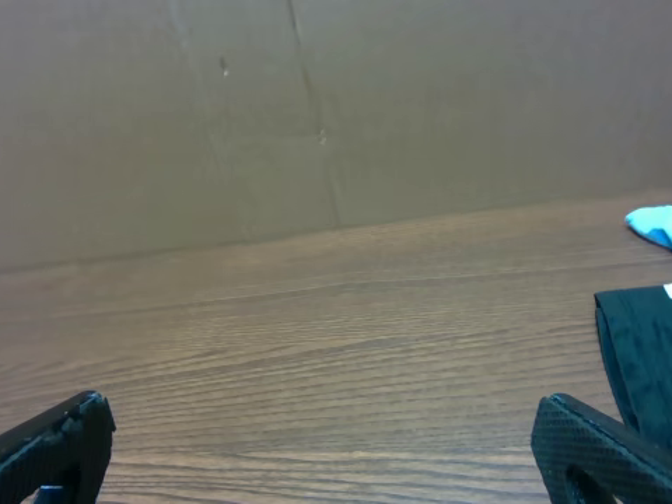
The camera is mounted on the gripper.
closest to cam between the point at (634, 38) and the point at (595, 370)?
The point at (595, 370).
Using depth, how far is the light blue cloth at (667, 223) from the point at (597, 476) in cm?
Roughly 47.5 cm.
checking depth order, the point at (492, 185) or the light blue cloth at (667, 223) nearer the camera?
The light blue cloth at (667, 223).
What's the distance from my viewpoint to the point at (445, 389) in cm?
Roughly 33.9 cm.
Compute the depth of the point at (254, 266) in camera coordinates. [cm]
Roughly 58.9 cm.
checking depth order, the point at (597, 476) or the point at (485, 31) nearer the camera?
The point at (597, 476).
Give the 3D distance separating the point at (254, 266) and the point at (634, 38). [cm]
Roughly 50.6 cm.
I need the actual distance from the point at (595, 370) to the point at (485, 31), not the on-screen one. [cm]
Roughly 37.7 cm.
